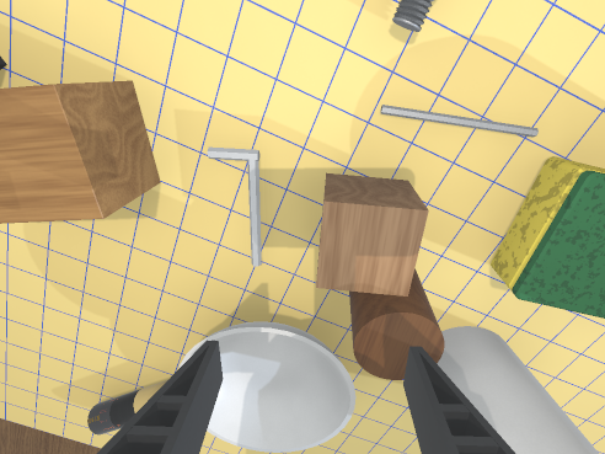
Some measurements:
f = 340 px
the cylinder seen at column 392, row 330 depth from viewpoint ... 13.8 cm
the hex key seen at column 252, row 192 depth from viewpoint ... 16.7 cm
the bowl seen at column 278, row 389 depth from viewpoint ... 22.3 cm
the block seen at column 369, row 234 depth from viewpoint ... 13.2 cm
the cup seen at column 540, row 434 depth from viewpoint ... 12.6 cm
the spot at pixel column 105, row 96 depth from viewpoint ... 13.6 cm
